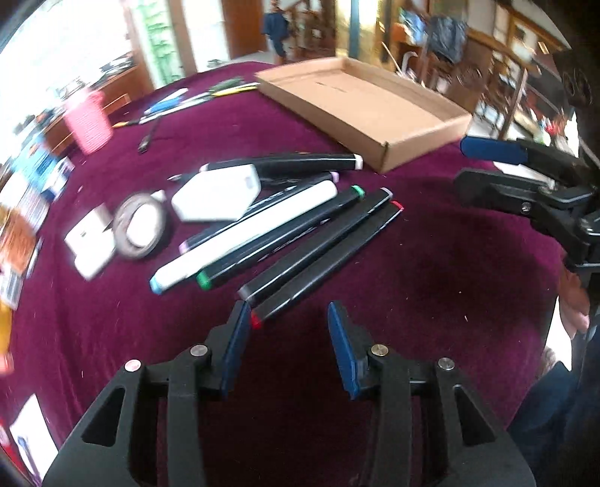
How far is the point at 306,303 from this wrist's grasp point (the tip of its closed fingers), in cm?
2.6

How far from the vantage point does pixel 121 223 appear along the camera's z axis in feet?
0.55

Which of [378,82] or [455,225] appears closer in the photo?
[455,225]

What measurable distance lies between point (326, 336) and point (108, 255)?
20.1cm

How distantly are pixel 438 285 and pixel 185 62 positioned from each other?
1419 mm

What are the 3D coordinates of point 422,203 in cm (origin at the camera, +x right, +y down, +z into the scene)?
(12.8, -4.0, 19.2)

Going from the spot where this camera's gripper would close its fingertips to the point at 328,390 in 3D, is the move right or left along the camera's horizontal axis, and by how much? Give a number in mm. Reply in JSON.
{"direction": "right", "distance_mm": 25}

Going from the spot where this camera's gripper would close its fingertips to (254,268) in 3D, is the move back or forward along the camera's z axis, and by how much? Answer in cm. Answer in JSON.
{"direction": "forward", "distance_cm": 3.8}

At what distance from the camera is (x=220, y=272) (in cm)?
15.5

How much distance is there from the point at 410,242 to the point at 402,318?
0.216ft

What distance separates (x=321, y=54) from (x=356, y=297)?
3241mm

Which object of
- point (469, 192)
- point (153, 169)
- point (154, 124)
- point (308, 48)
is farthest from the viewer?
point (308, 48)

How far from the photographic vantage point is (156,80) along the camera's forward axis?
88.1 cm

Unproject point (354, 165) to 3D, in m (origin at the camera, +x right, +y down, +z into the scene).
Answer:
(0.060, -0.072, 0.193)

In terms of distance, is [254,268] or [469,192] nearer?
[469,192]

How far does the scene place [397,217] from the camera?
186 millimetres

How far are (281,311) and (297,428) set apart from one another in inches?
3.05

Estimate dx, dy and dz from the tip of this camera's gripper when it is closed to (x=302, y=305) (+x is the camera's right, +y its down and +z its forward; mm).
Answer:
(10, 5, 22)

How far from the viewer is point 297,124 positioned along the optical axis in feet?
0.92

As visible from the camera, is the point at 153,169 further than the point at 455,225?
Yes

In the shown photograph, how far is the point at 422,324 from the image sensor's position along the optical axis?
0.442 feet

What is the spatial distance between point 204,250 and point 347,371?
0.416 ft

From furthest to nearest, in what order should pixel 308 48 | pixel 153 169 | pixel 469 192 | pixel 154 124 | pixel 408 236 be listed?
pixel 308 48 > pixel 154 124 > pixel 153 169 > pixel 408 236 > pixel 469 192

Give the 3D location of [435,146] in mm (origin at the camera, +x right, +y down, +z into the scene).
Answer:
(188, -127, 231)

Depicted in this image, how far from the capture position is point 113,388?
0.05 meters

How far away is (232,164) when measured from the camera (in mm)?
198

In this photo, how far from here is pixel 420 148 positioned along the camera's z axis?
8.46 inches
